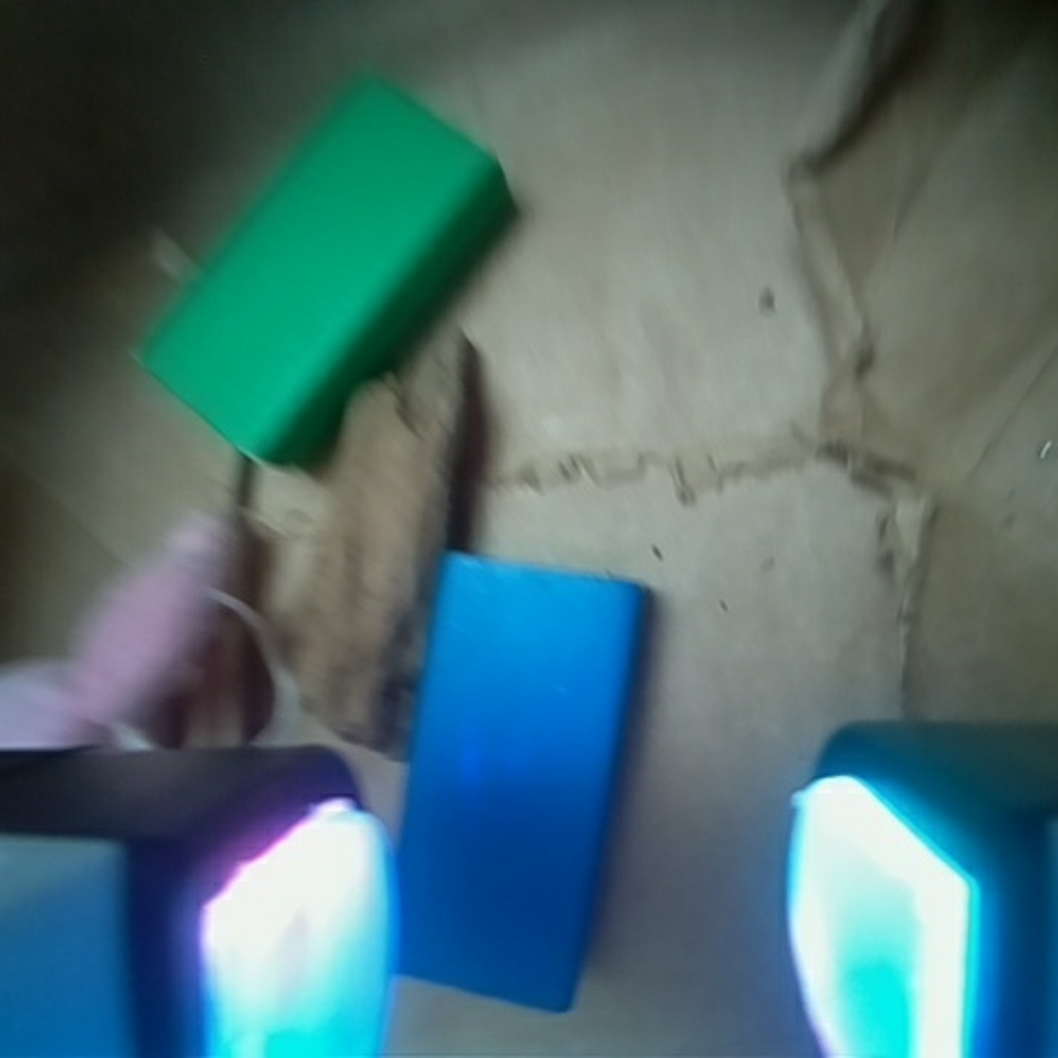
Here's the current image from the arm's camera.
- width across the blue block at <519, 776>: 3.0 cm
- the blue block at <519, 776> estimated length: 6.1 cm
- the green block at <331, 265> camera distance: 11.3 cm
